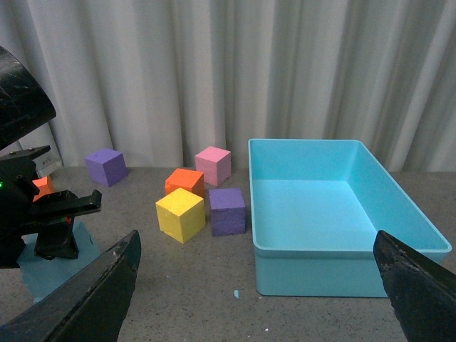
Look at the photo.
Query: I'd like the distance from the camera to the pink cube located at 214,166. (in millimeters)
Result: 627 mm
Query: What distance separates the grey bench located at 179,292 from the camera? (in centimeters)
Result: 40.3 cm
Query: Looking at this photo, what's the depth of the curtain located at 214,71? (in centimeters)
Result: 60.7 cm
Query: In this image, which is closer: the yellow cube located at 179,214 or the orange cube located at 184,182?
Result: the yellow cube
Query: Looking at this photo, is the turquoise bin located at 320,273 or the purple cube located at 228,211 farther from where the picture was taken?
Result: the purple cube
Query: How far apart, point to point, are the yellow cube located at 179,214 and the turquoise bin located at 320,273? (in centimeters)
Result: 22.7 cm
